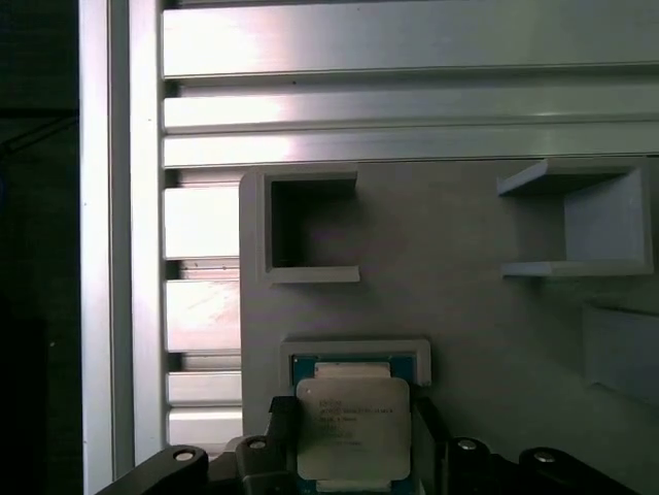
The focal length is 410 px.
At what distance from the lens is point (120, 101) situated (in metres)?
0.181

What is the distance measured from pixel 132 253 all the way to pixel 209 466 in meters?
0.107

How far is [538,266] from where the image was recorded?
0.454 ft

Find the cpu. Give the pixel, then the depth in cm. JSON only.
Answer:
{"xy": [352, 427], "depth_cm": 14.9}

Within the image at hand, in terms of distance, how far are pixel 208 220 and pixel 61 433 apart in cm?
113.9

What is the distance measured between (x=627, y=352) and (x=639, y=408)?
0.041 metres

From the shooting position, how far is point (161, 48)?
0.597ft

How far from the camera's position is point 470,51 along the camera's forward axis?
0.178 meters

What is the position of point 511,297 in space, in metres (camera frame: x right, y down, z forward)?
(0.076, 0.019, 0.168)

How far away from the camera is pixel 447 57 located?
178 mm

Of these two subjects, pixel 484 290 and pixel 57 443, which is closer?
pixel 484 290

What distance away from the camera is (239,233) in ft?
0.566

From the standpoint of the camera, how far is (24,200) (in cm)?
104.0

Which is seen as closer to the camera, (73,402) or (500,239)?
(500,239)

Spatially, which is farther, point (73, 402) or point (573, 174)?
point (73, 402)

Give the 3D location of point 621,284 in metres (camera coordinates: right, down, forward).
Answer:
(0.122, 0.013, 0.168)

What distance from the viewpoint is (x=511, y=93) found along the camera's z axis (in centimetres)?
17.7

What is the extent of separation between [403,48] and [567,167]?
8.9 cm
